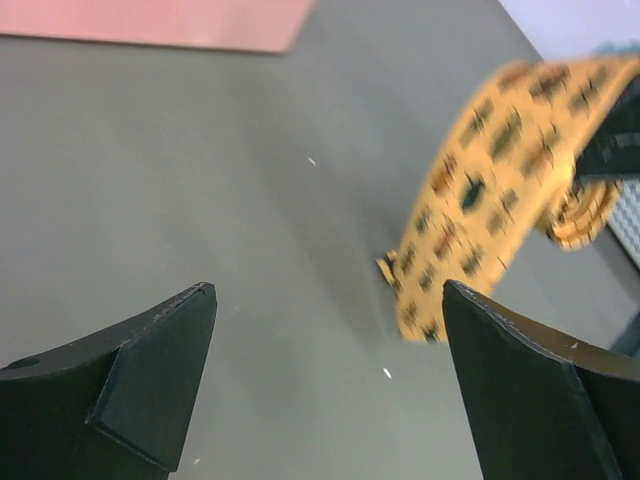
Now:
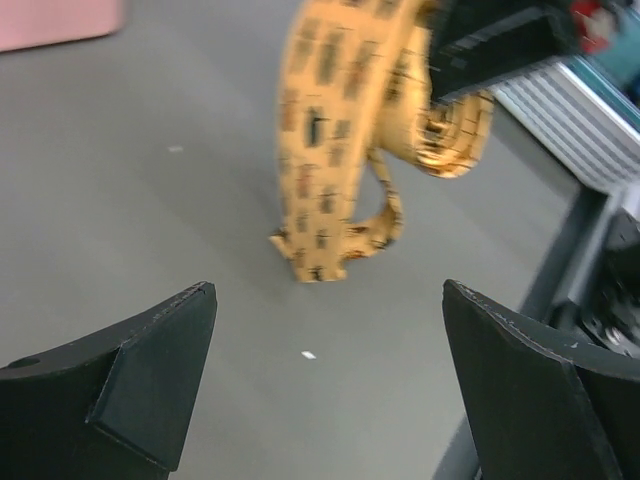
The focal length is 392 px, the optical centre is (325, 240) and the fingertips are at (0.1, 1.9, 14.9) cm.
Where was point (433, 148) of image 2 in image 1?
[560, 219]
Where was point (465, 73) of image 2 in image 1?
[607, 163]
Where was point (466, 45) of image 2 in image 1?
[620, 142]
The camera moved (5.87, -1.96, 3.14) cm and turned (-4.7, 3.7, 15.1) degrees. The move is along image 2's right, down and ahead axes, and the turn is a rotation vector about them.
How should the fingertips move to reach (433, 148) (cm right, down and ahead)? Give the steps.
In image 1: (560, 219)
Lens distortion: small
Without the rotation = (560, 219) rotated by (4.7, -3.7, -15.1) degrees = (513, 132)
Parallax in x = 513 - 433 = 80 px
Pixels from centre = 513 - 325 = 188 px
Depth = (focal length · move right - pixels from centre · move ahead) / parallax = (392 · 5.87 - 188 · 3.14) / 80 = (2301.04 - 590.32) / 80 = 1710.72 / 80 = 21.4 cm
Right of the camera = (x - centre x) · depth / focal length = (433 - 325) · 21.4 / 392 = 5.9 cm
Down from the camera = (y - centre y) · depth / focal length = (148 - 240) · 21.4 / 392 = -5.0 cm
From the fingertips = (right, down, depth) - fingertips = (5.9, -5.0, 21.4) - (0.1, 1.9, 14.9) = (5.8, -6.9, 6.5) cm
Between the fingers? no
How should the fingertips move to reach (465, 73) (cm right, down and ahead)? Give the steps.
In image 1: (607, 163)
Lens distortion: small
Without the rotation = (607, 163) rotated by (4.7, -3.7, -15.1) degrees = (544, 66)
Parallax in x = 544 - 465 = 79 px
Pixels from centre = 544 - 325 = 219 px
Depth = (focal length · move right - pixels from centre · move ahead) / parallax = (392 · 5.87 - 219 · 3.14) / 79 = (2301.04 - 687.66) / 79 = 1613.38 / 79 = 20.4 cm
Right of the camera ≈ 7.4 cm
Down from the camera ≈ -8.8 cm
From the fingertips = (right, down, depth) - fingertips = (7.4, -8.8, 20.4) - (0.1, 1.9, 14.9) = (7.3, -10.7, 5.5) cm
Between the fingers? no
